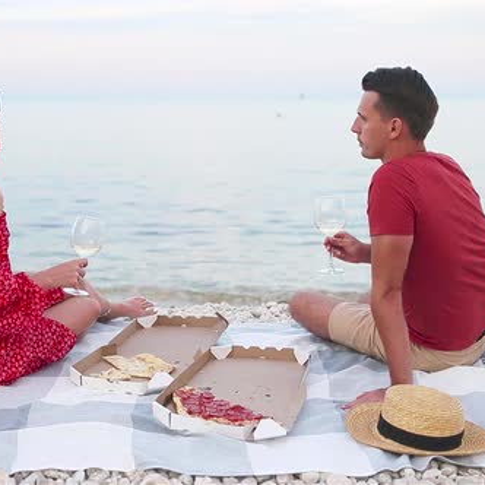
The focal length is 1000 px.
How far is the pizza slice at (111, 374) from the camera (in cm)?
477.7
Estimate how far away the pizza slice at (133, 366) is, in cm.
494.5
